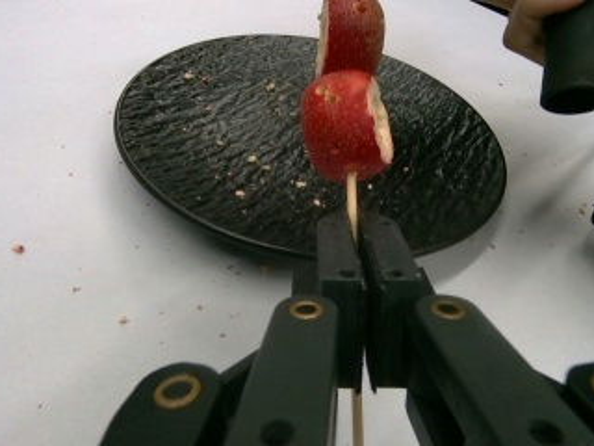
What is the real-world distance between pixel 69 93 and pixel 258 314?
7.42 inches

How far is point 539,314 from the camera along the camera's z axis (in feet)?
0.563

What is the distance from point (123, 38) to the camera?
0.306 m

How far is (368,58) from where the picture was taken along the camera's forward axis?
4.16 inches

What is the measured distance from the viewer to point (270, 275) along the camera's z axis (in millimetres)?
170

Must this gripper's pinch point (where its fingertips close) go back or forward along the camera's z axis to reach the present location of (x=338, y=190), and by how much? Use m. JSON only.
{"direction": "forward", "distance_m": 0.085}

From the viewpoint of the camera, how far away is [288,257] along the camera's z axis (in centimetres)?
15.1

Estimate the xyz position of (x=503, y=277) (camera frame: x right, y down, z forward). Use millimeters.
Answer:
(97, 26, 185)

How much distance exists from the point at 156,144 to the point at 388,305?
0.154 meters

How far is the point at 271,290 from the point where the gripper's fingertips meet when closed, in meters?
0.060

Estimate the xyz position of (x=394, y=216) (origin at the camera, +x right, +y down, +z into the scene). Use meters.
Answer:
(0.045, -0.003, 0.185)

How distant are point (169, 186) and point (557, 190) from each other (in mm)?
225

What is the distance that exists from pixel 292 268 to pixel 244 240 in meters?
0.031

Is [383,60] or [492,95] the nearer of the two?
[383,60]

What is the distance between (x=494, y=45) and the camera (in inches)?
15.90

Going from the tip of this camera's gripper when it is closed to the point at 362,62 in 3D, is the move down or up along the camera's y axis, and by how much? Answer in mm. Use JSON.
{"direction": "up", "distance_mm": 50}

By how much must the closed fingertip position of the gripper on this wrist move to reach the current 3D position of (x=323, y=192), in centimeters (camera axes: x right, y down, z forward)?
(-0.1, -2.2, 8.2)

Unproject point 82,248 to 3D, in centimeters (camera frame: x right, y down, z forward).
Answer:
(-8.8, 1.0, 16.9)

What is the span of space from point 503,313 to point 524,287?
2.2cm

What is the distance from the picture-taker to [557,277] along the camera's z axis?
0.189m

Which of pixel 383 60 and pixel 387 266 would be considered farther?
pixel 383 60

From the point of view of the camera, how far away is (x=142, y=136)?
19.2cm

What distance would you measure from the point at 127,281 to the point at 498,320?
15.3 centimetres

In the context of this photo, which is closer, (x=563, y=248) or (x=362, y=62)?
(x=362, y=62)

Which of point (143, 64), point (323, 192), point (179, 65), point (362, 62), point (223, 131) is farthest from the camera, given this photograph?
point (143, 64)

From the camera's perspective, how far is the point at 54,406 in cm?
12.6

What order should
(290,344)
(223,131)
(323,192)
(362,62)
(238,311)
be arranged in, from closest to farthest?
(290,344), (362,62), (238,311), (323,192), (223,131)
